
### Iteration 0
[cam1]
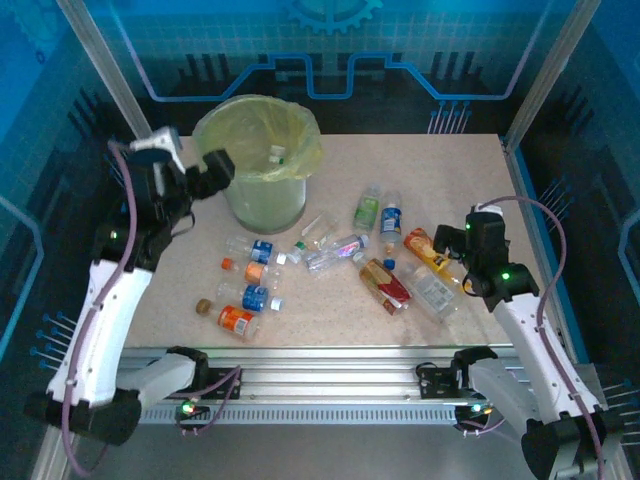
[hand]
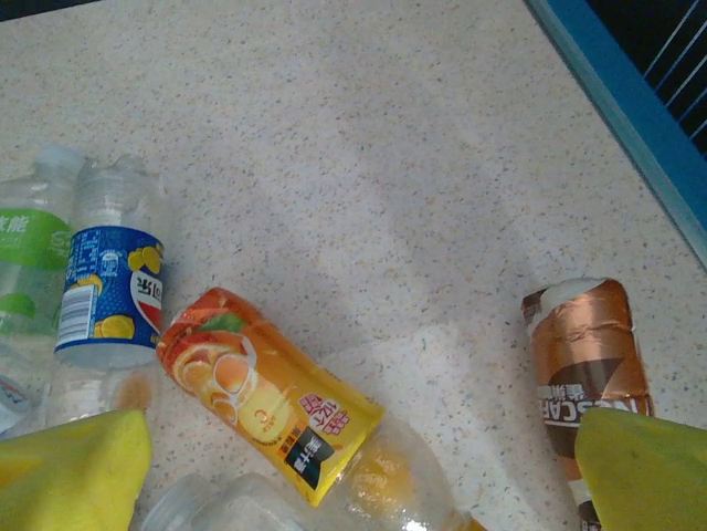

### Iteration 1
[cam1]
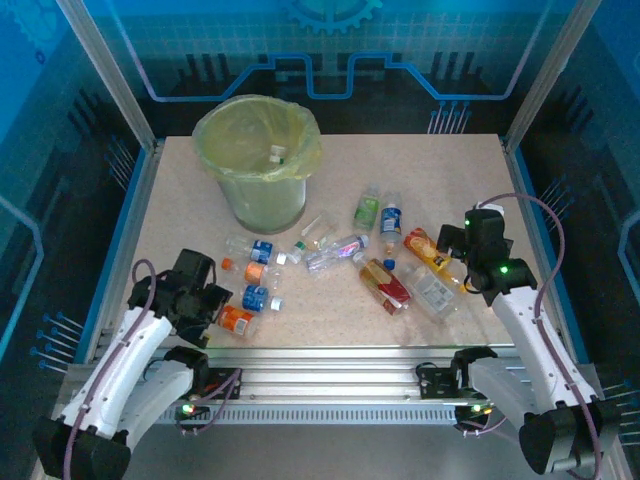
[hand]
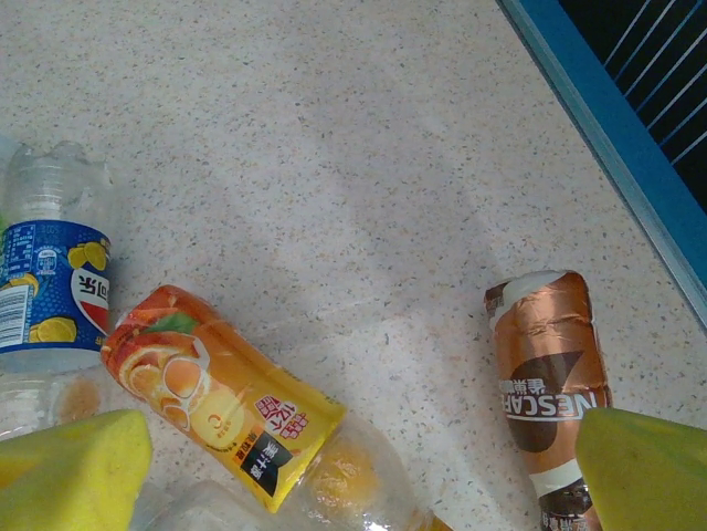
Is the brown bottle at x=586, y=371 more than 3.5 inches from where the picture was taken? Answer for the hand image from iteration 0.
Yes
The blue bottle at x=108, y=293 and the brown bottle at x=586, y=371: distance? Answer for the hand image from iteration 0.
Roughly 11 inches
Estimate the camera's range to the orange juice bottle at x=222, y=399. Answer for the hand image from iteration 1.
Roughly 8 inches
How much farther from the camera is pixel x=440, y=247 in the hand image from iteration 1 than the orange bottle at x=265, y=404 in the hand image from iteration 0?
3 inches
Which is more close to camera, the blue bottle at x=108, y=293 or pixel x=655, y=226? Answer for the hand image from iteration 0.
The blue bottle at x=108, y=293
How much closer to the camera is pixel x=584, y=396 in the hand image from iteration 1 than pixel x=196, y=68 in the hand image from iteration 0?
8 inches
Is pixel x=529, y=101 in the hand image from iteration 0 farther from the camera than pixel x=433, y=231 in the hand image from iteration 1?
Yes
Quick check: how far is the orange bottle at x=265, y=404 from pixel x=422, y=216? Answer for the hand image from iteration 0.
Roughly 7 inches
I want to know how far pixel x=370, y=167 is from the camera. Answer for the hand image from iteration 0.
Roughly 14 inches
